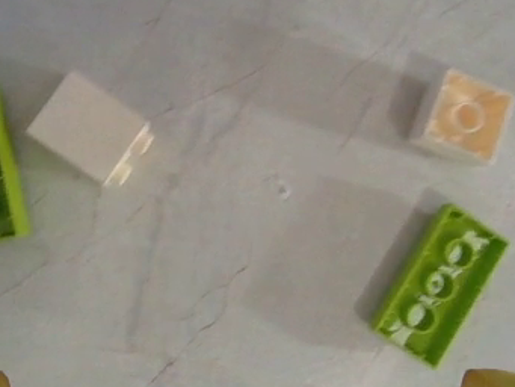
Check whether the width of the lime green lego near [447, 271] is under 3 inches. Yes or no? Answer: yes
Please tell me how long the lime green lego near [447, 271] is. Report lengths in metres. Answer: 0.062
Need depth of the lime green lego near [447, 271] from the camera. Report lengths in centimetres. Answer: 25.4
